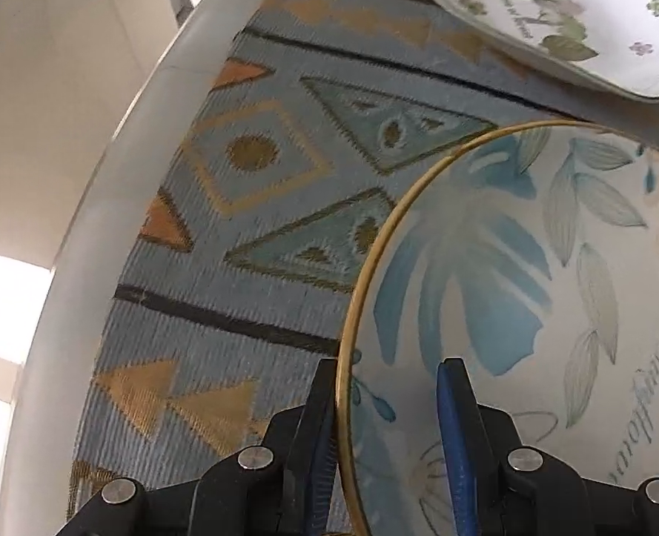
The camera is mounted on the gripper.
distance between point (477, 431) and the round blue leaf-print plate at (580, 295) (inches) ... 3.3
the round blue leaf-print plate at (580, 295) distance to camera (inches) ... 5.6
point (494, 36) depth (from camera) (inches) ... 6.6
